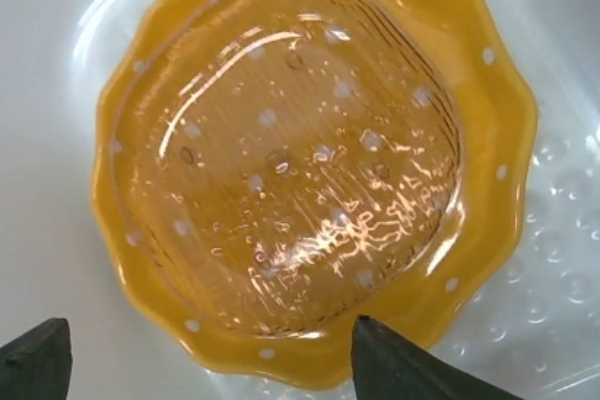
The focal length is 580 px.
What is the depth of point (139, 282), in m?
0.281
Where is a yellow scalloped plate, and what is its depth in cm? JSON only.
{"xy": [438, 10], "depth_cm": 22.7}
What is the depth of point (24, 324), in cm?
23.2
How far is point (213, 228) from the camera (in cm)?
27.4
